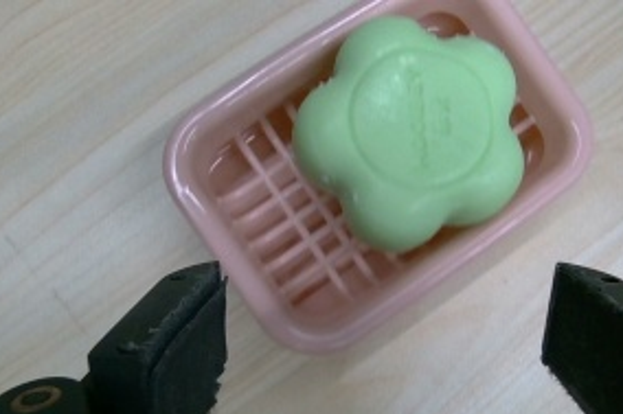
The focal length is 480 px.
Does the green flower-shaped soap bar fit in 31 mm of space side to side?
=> no
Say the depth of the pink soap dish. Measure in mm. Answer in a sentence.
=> By my estimate, the pink soap dish is 161 mm from the camera.
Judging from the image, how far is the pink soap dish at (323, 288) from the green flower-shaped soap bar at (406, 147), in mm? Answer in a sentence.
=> The distance of the pink soap dish at (323, 288) from the green flower-shaped soap bar at (406, 147) is about 57 mm.
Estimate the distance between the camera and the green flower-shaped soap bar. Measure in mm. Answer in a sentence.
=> The green flower-shaped soap bar is at a depth of 126 mm.
